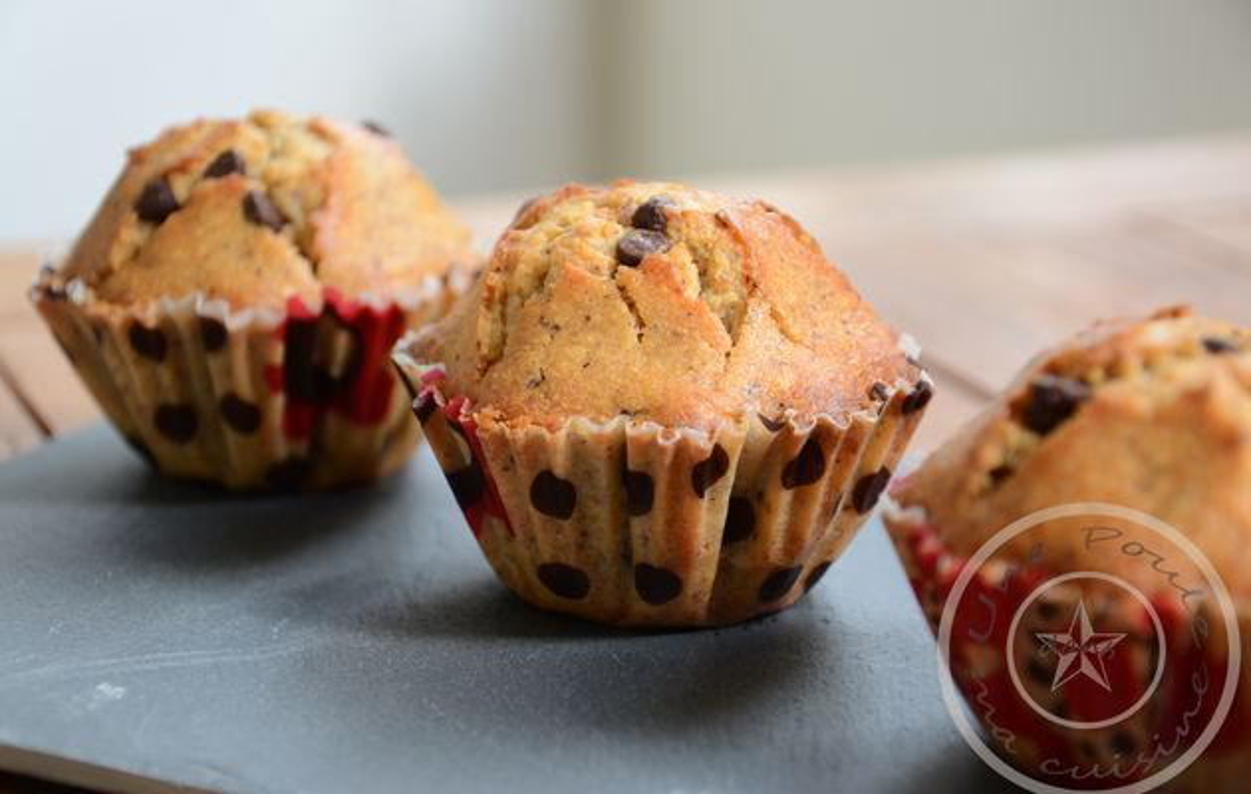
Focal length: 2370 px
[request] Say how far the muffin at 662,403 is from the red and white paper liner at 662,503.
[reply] 1.4 centimeters
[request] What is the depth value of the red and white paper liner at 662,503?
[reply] 32.0 centimeters
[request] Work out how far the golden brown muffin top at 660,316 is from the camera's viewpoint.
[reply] 32.1 centimeters
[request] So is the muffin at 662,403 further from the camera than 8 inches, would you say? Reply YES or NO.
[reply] YES
